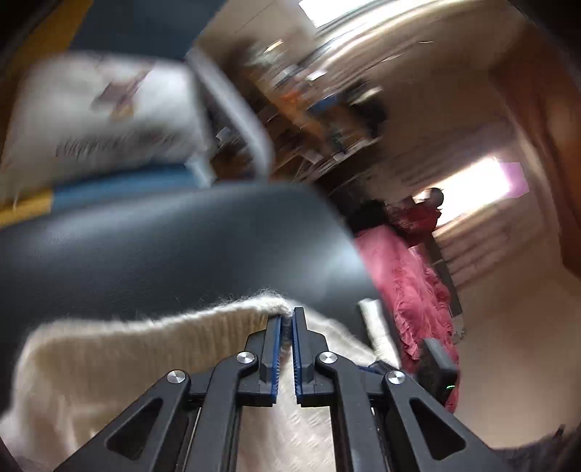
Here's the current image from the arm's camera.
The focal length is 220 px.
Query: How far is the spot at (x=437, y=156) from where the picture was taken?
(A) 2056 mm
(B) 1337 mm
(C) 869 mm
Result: A
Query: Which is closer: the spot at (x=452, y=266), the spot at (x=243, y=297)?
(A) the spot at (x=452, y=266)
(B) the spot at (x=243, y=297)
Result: B
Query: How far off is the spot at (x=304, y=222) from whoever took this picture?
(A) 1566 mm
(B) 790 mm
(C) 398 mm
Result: C
